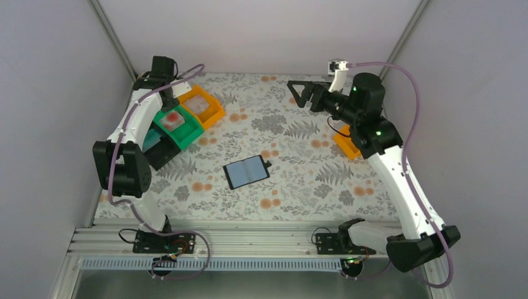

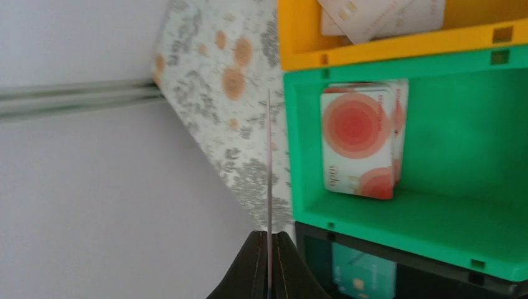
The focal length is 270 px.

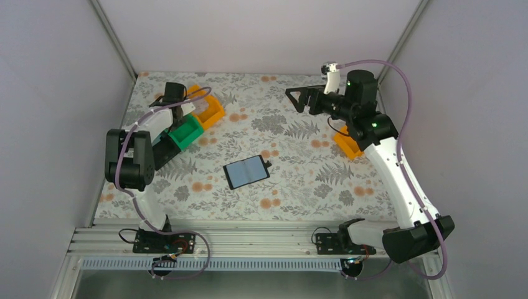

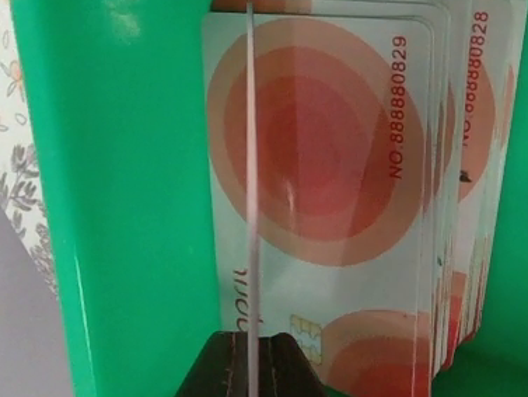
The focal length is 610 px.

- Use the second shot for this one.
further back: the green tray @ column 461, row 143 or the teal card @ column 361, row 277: the teal card
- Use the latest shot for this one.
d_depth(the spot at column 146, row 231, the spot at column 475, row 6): 28 mm
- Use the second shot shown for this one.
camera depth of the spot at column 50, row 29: 302 mm
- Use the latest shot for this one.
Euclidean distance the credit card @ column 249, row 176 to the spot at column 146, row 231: 26 mm
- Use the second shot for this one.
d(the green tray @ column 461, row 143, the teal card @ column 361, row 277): 154 mm
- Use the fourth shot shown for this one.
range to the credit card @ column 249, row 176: 137 mm
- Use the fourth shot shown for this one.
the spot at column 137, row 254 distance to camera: 135 mm
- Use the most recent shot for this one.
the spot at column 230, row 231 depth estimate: 149 mm
